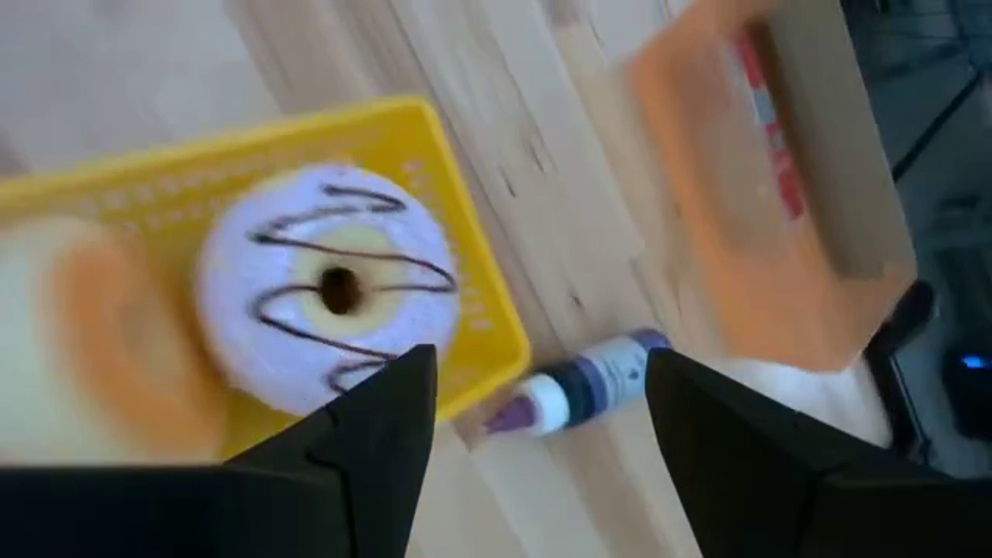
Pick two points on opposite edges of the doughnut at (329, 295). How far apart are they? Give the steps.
Real size ≈ 8.0 cm
Edges: (205, 333), (441, 227)
Size in the image = √((441 − 205)² + (333 − 227)²) = 259 px
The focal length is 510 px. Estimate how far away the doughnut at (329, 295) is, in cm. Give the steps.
Distance = focal length × real size ÷ size in the image = 510 × 8.0 ÷ 259 = 15.8 cm
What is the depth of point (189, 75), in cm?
19.7
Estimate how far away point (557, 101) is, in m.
0.304
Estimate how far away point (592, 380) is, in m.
0.251
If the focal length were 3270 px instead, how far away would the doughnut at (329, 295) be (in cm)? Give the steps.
Distance = focal length × real size ÷ size in the image = 3270 × 8.0 ÷ 259 = 101.0 cm
